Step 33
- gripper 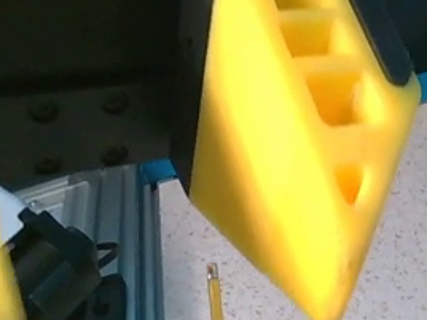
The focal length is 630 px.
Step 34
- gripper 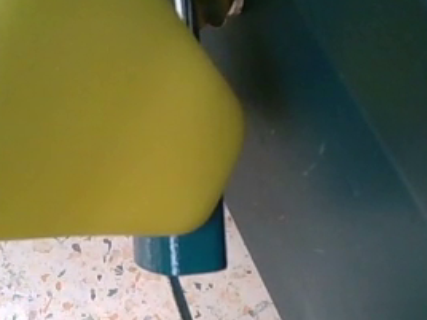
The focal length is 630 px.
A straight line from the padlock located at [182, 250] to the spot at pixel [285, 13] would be 3.0 cm long.
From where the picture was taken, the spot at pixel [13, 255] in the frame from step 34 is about 16.9 cm away.
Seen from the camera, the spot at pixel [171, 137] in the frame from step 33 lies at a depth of 15.7 cm.
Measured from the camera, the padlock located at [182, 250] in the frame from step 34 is 7.6 cm away.
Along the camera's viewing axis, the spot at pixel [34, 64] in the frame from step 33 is 13.6 cm out.
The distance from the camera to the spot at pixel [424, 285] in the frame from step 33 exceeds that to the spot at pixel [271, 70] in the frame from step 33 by 38.3 cm.
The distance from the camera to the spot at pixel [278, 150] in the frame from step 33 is 10.1 cm.
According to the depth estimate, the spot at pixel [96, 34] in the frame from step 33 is 13.7 cm from the camera.
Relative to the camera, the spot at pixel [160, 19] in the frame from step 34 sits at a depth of 5.5 cm.
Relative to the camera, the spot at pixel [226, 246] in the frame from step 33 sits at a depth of 59.3 cm.
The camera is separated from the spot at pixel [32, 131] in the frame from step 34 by 4.8 cm.
